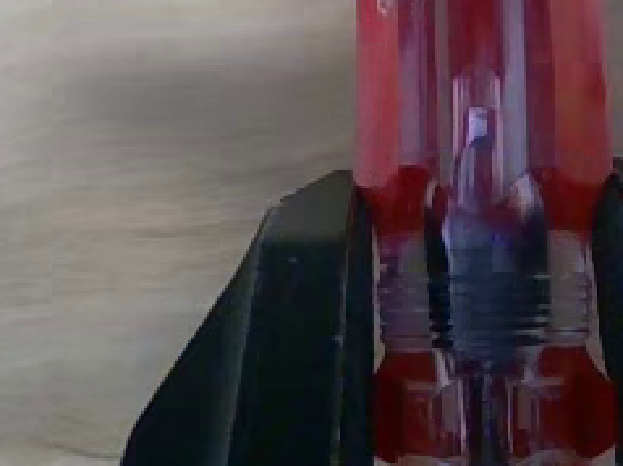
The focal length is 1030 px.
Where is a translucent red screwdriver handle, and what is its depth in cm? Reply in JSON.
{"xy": [482, 98], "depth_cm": 8.9}
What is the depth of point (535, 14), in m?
0.090
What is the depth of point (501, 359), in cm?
8.8
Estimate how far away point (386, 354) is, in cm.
9.0
